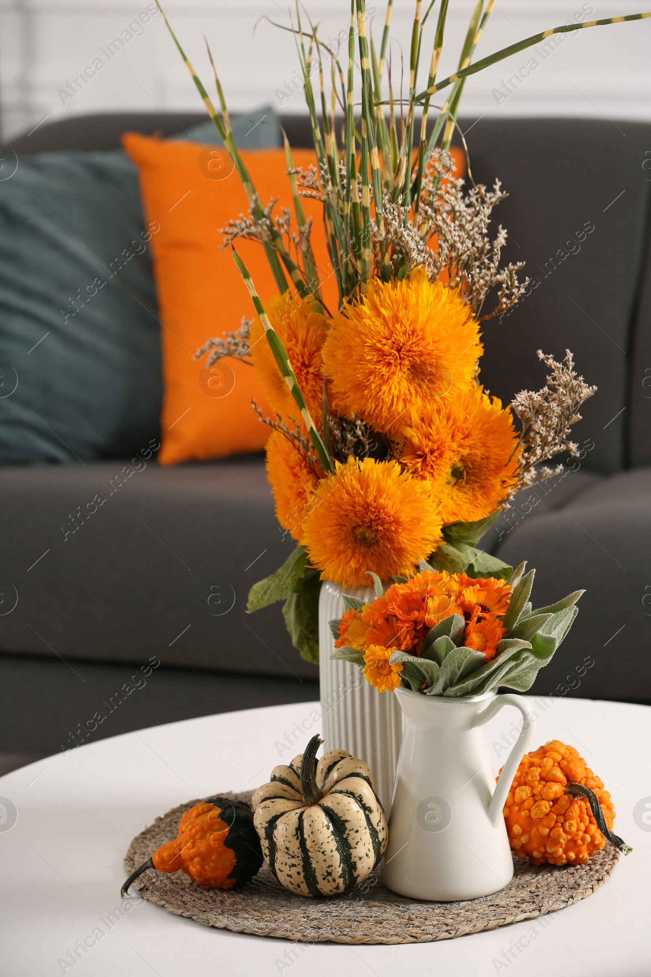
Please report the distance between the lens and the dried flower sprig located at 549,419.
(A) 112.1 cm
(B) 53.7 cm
A
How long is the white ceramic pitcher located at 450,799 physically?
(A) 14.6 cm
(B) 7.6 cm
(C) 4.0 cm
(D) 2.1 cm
A
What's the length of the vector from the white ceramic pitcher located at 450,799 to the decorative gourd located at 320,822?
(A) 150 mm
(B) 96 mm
B
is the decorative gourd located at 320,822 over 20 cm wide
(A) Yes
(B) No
B
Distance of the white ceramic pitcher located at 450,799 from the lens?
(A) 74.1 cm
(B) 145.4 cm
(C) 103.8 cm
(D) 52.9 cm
C
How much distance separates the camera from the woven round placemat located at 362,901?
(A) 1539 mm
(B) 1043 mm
B
